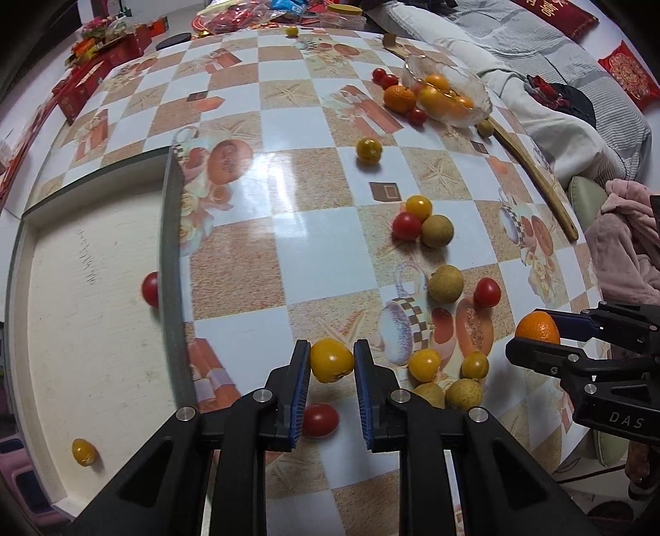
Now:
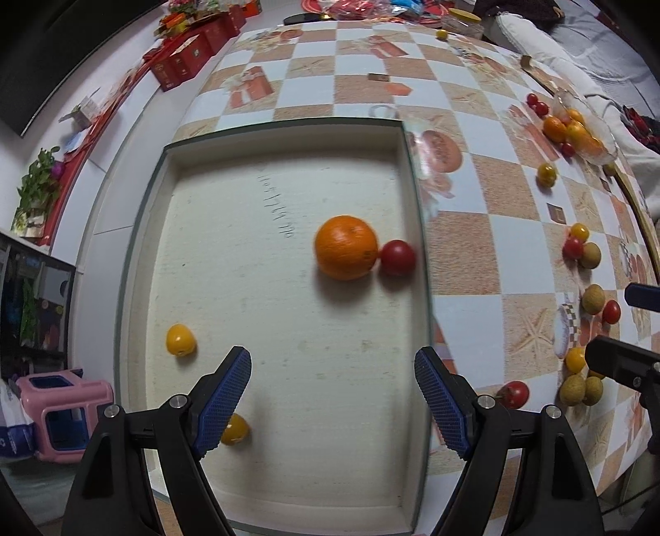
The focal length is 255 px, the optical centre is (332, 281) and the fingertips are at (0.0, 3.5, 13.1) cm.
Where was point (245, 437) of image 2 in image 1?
[95, 458]
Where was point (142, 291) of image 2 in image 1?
[22, 346]
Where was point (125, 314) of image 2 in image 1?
[12, 369]
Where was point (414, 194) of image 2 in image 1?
[163, 224]
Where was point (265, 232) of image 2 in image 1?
[79, 283]
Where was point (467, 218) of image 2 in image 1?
[244, 227]
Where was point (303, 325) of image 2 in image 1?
[104, 362]
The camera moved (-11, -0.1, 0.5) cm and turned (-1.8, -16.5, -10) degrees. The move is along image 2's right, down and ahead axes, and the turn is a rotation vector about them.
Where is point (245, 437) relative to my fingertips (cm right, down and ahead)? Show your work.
Same point in image 1: (95, 458)
Lens distortion: too large to triangulate
Estimated depth ~ 14.2 cm
Right of the camera ~ -5.9 cm
Down from the camera ~ 10.6 cm
Offset = (right, down, depth) - fingertips = (-5.9, 10.6, 14.2) - (0.0, 3.5, 13.1) = (-5.9, 7.1, 1.1) cm
Would closing now pinch that exact spot? no
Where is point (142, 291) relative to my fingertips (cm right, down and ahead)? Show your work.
Same point in image 1: (22, 346)
Lens distortion: too large to triangulate
Estimated depth ~ 16.4 cm
Right of the camera ~ -15.3 cm
Down from the camera ~ 0.8 cm
Offset = (right, down, depth) - fingertips = (-15.3, 0.8, 16.4) - (0.0, 3.5, 13.1) = (-15.3, -2.7, 3.3) cm
Would closing now pinch that exact spot? no
